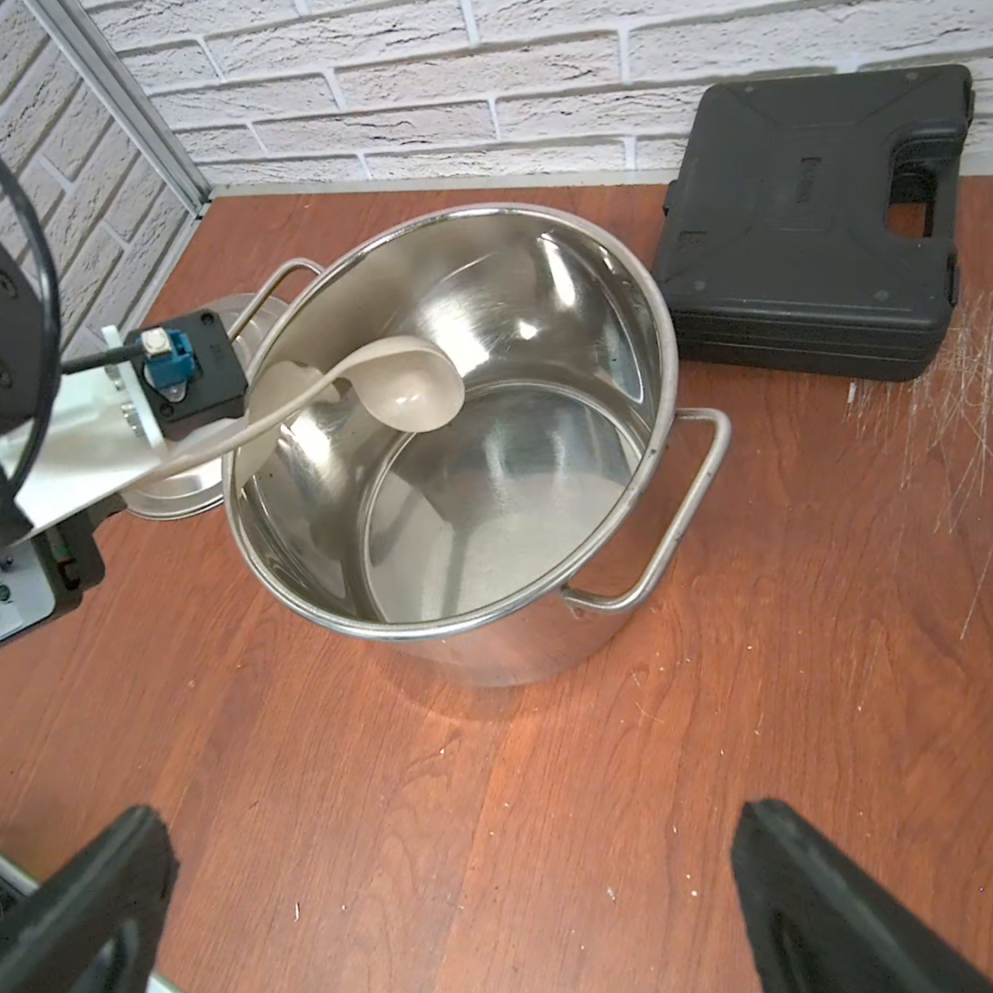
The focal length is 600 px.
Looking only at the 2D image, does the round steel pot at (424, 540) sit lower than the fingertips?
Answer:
No
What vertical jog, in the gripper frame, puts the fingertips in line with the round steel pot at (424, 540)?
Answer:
Down by 15.4 cm
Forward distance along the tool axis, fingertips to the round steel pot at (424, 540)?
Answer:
About 35.5 cm
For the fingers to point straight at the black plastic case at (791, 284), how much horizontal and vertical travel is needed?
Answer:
Right by 22.4 cm, then up by 2.8 cm
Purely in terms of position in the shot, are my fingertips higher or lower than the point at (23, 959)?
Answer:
Higher
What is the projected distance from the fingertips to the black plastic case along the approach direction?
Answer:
About 36.6 cm
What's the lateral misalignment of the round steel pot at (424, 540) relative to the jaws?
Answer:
Left by 3.1 cm
